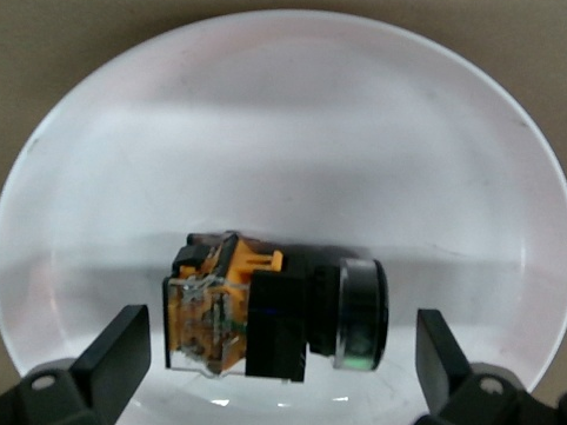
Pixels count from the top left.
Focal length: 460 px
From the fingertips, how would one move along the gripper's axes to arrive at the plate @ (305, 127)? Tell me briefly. Shift 0.7 centimetres right, 7.0 centimetres up and 1.3 centimetres back.
